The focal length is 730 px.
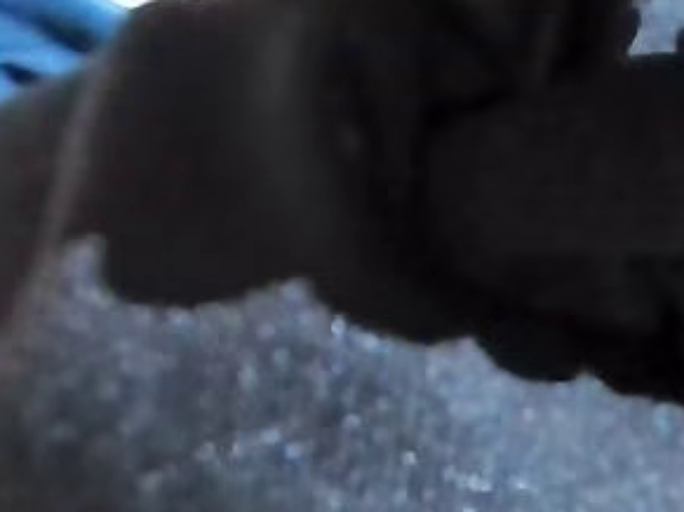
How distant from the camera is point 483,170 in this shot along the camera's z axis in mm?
67

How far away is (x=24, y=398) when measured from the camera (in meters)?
0.06

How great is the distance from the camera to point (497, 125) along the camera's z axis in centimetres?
6.8

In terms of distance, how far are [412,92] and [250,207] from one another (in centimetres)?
1.8

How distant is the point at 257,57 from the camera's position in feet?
0.21

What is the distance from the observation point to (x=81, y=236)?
6.3cm

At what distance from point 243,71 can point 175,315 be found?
2.1 centimetres

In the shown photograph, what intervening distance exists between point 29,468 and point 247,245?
2.4 cm

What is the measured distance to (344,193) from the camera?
0.209 feet

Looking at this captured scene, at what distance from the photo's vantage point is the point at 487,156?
6.7 cm

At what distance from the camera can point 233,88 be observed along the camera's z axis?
65mm

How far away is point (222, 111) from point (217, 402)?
2.4 centimetres

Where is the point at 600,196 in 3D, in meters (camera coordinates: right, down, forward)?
(0.024, -0.006, 0.065)

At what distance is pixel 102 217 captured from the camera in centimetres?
6.4

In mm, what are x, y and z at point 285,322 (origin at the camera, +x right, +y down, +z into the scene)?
(-5, 6, 63)

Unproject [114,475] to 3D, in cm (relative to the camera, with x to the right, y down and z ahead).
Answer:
(-1.8, 1.8, 6.1)
